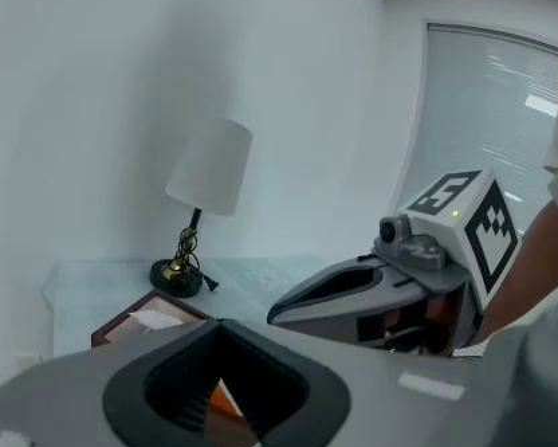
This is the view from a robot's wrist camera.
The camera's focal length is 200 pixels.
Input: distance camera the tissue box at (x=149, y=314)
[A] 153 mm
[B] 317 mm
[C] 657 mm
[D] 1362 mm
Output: [A] 153 mm
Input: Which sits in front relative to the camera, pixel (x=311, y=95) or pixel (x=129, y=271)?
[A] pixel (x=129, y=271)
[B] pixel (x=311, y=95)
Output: [A] pixel (x=129, y=271)
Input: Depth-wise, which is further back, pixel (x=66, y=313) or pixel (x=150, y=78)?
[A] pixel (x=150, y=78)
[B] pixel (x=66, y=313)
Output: [A] pixel (x=150, y=78)
